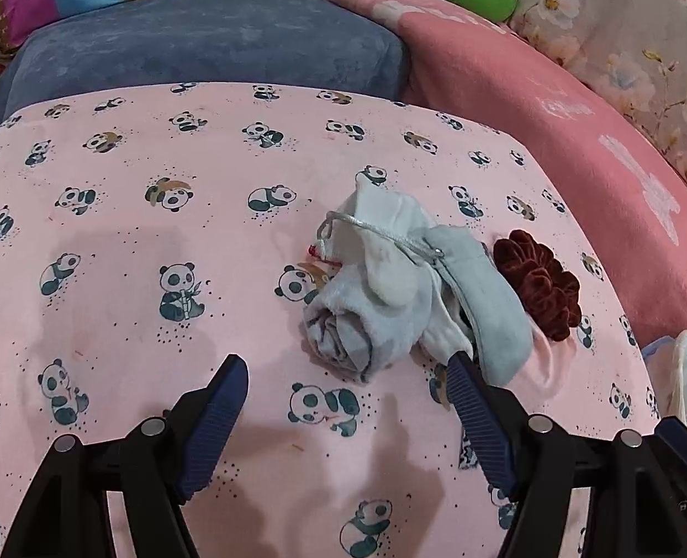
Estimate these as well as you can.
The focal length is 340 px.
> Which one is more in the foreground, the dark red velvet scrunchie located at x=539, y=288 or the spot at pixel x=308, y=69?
The dark red velvet scrunchie located at x=539, y=288, I think.
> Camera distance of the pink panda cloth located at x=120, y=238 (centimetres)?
17.1 cm.
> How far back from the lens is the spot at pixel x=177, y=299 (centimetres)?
16.2 cm from the camera.
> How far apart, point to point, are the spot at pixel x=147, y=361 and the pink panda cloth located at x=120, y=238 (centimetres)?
Somewhere around 8.0 cm.
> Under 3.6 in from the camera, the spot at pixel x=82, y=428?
no
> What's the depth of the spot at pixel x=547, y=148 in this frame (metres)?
Close to 0.407 m.
